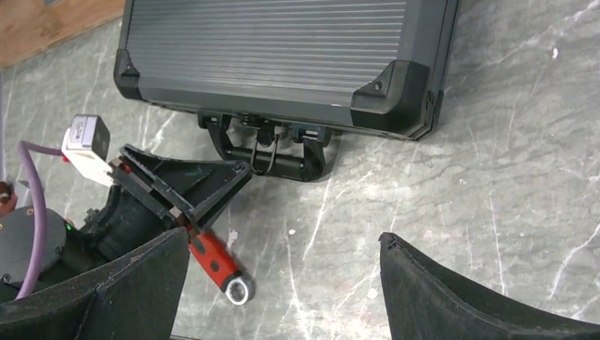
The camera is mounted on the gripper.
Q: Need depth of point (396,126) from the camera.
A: 30.4 centimeters
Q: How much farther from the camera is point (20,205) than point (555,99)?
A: 30.9 centimeters
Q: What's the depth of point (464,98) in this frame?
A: 36.4 centimeters
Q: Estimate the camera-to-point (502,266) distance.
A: 34.2 centimeters
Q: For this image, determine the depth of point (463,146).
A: 36.3 centimeters
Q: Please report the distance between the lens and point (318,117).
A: 32.7 centimeters
